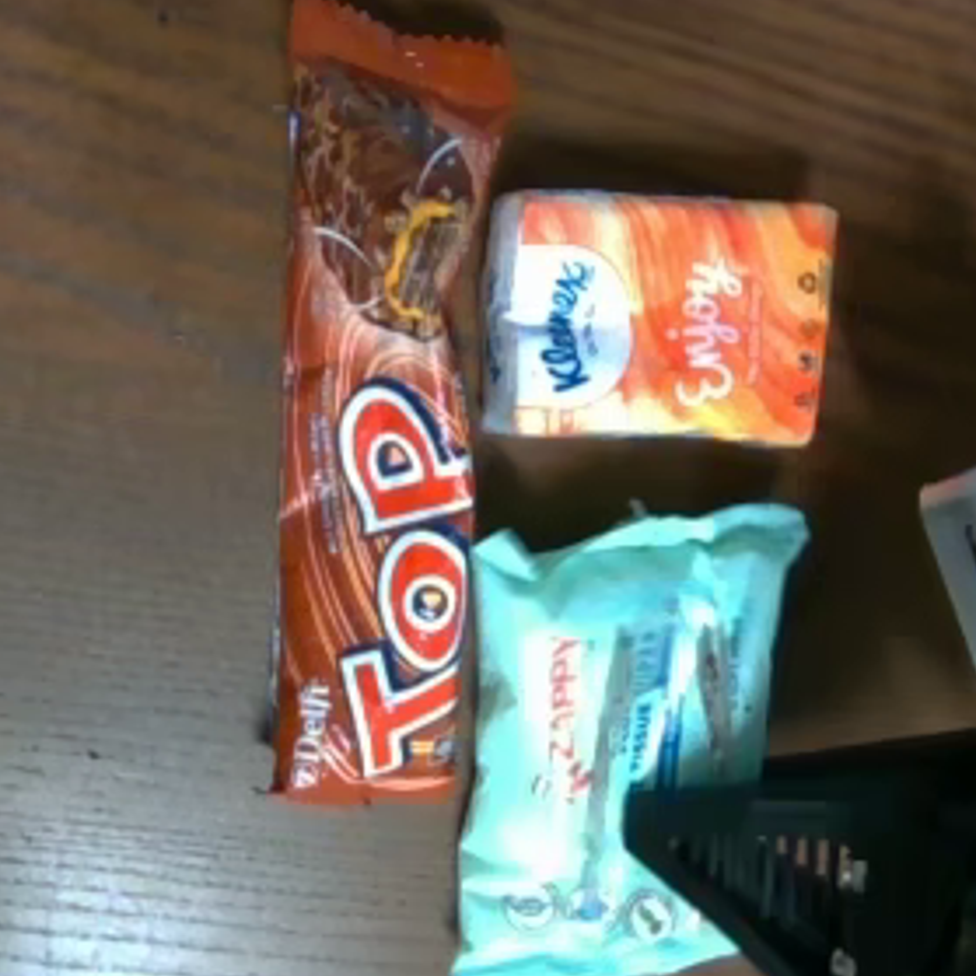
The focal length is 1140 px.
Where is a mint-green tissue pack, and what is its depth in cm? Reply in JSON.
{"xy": [617, 750], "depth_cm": 26.1}
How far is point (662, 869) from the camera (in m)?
0.263
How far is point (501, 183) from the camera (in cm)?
25.6
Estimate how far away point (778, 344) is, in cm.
24.7
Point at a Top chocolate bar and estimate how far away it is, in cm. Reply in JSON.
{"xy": [379, 456], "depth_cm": 24.8}
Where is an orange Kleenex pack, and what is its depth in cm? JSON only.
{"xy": [666, 313], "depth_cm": 24.4}
